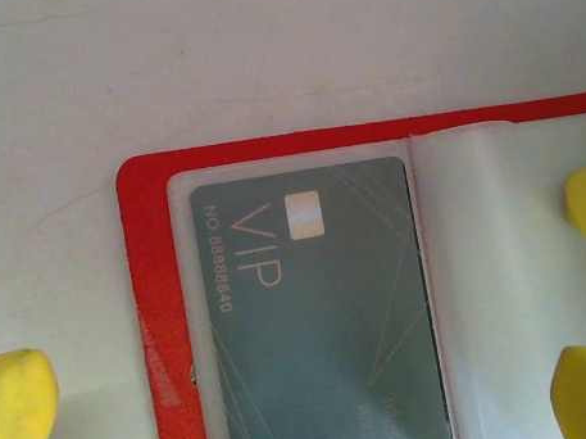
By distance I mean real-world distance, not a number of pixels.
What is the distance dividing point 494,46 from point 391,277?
7.6cm

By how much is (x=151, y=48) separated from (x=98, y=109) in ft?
0.069

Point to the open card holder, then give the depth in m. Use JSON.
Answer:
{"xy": [146, 265], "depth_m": 0.124}

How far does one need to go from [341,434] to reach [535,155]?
9.2 centimetres

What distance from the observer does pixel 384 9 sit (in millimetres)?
140

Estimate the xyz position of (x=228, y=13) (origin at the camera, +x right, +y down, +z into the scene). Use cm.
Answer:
(-1.7, -5.5, 13.1)

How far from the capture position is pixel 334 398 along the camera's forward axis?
0.414ft

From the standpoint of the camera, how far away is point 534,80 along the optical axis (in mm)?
148

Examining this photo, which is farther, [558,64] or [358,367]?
[558,64]

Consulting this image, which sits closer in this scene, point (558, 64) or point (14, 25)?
point (14, 25)

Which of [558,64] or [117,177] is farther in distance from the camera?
[558,64]

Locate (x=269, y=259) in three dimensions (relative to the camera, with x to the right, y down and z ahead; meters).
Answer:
(-0.006, 0.010, 0.124)

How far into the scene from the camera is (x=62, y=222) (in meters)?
0.122

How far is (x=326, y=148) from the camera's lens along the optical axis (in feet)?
0.432

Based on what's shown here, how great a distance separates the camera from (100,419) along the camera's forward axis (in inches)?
4.86

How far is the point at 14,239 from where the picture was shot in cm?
12.0

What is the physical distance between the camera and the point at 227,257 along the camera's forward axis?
0.123m

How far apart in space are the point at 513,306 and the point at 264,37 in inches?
3.94
